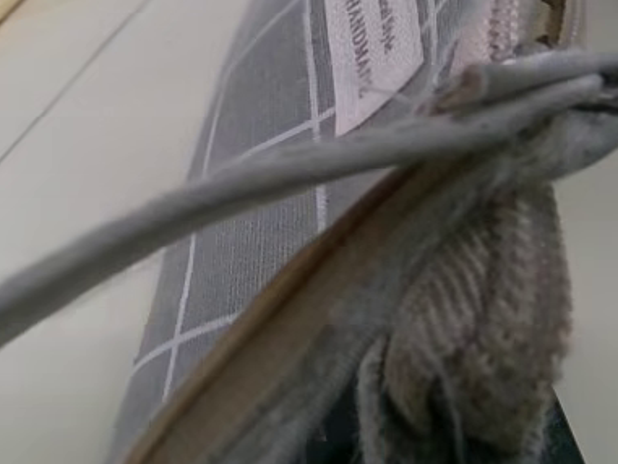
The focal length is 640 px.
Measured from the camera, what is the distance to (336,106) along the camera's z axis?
12.0 cm

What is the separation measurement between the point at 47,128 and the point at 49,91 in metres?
0.03

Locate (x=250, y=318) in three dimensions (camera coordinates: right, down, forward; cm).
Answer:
(-0.6, 0.9, 6.8)

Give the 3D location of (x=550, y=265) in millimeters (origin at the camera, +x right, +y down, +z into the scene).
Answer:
(21, 3, 57)

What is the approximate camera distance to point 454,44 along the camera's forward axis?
0.07 metres

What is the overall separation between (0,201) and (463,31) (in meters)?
0.20

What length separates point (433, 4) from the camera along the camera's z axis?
10.4 cm

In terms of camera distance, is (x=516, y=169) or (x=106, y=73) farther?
(x=106, y=73)

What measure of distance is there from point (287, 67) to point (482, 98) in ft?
0.28

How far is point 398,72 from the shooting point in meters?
0.11

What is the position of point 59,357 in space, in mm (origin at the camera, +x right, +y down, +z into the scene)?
(-60, 30, 155)

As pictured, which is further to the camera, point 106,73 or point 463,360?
point 106,73

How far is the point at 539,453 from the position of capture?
0.196ft

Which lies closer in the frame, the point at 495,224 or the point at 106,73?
the point at 495,224

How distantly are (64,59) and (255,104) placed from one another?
0.600ft

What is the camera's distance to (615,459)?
93 mm

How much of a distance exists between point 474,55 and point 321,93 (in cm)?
6.3

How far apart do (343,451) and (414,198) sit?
26mm

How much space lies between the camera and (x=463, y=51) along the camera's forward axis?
0.214ft

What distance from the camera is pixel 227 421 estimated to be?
0.07m

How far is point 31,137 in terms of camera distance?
250mm
